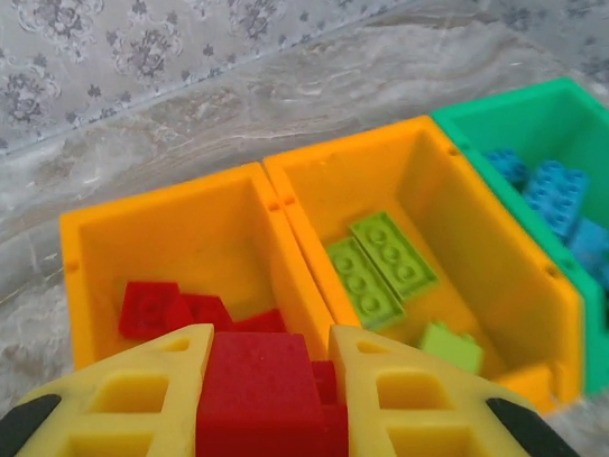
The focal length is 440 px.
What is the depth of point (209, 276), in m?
0.302
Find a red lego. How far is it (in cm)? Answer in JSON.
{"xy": [155, 310], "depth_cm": 26.0}
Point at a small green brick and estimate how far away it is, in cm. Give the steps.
Pixel: (377, 308)
Edges: (344, 240), (387, 325)
Span in pixels = √((387 − 344)² + (325 − 240)²) = 95 px
Real span ≈ 6.3 cm
Distance = focal length × real span / span in pixels = 440 × 6.3 / 95 = 29.2 cm
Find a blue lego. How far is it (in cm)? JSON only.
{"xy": [556, 188], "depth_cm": 29.9}
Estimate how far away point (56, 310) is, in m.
0.291
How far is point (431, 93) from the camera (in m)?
0.424
